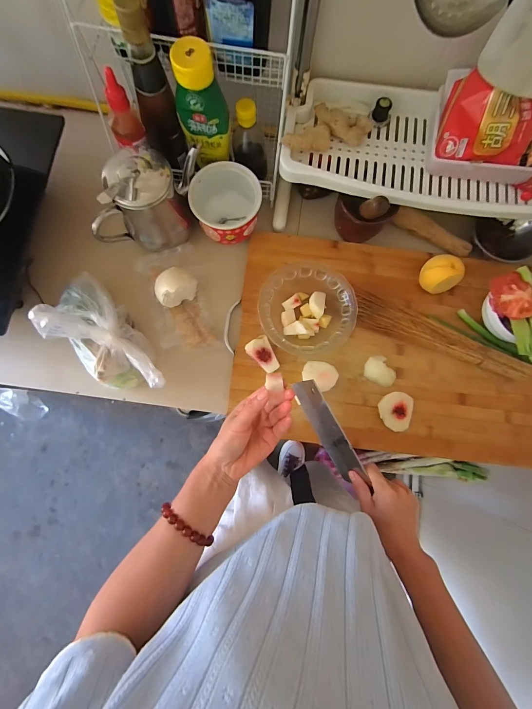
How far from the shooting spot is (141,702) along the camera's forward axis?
183 millimetres

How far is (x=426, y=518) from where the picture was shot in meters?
0.962

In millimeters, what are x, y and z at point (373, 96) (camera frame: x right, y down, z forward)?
(188, -451, 523)

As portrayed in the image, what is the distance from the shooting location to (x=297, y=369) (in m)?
0.545

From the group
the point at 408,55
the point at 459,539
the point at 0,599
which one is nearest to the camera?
the point at 408,55

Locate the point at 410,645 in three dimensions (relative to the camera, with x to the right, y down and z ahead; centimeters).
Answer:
(11.3, 22.7, 23.4)

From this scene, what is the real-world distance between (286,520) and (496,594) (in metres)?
0.750

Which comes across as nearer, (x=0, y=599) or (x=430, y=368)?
(x=430, y=368)

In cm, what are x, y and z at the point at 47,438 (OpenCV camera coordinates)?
(-91.9, 35.2, 126.4)

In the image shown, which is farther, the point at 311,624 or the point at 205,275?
the point at 205,275

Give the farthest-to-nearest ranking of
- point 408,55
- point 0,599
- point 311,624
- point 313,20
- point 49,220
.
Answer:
point 0,599 > point 49,220 > point 408,55 > point 313,20 > point 311,624

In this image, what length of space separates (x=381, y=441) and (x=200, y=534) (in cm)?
34.6

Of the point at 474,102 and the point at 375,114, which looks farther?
the point at 375,114

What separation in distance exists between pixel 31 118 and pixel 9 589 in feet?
5.174

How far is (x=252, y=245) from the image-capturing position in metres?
0.582

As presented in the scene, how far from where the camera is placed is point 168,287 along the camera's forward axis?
1.670 ft

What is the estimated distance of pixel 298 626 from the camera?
0.224 meters

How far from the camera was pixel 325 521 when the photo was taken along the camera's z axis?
1.102 ft

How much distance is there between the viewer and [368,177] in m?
0.510

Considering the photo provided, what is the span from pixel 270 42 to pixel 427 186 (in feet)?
1.068

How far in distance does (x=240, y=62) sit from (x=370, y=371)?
51.1 cm

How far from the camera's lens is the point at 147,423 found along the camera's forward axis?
1256mm

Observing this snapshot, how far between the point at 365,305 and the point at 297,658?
1.533 ft
